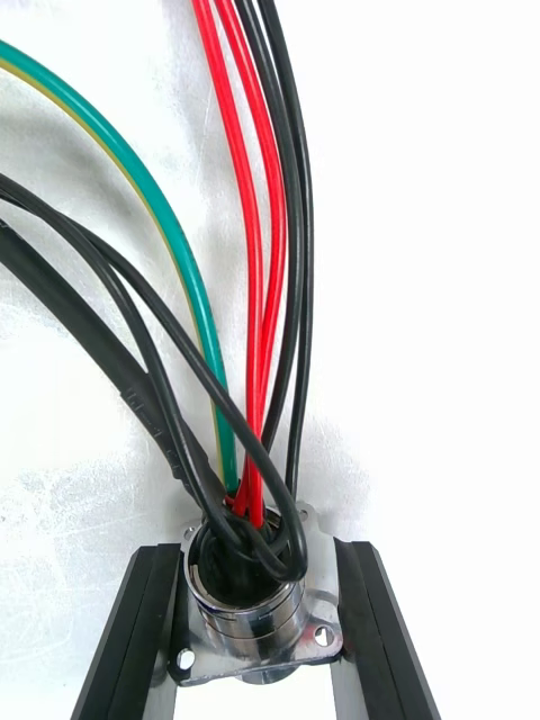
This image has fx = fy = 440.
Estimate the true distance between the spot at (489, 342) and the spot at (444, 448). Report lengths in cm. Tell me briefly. The distance of the spot at (489, 342) from the spot at (444, 448) is about 2.9 cm.
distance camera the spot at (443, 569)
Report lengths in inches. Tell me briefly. The camera sees the spot at (443, 569) at a depth of 4.8 in.
